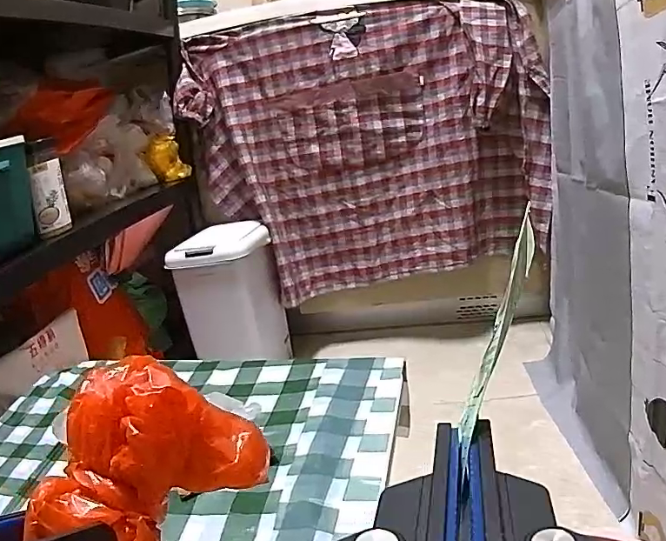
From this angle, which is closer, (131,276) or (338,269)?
(131,276)

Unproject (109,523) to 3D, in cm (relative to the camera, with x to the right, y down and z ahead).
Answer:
(-10.0, 10.1, 19.3)

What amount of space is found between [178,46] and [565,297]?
1.024m

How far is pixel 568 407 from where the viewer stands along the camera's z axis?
893mm

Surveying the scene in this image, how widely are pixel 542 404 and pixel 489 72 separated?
0.683 metres

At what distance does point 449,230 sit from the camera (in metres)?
1.159

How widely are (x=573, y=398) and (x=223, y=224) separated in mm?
841

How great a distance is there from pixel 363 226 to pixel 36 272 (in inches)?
28.61

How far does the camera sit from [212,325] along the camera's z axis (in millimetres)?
1102

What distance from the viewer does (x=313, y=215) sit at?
121.0 centimetres

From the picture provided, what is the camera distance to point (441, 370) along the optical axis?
114.5cm

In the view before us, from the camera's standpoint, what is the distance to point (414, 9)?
1.057 m

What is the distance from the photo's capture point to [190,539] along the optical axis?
34.2 centimetres

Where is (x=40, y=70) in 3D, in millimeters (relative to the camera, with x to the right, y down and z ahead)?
(-604, -395, 897)

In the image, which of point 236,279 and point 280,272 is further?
point 280,272

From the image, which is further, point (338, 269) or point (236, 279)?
point (338, 269)

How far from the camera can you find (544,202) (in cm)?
106.7

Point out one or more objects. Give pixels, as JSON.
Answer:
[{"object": "flat pale green pouch", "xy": [506, 313]}]
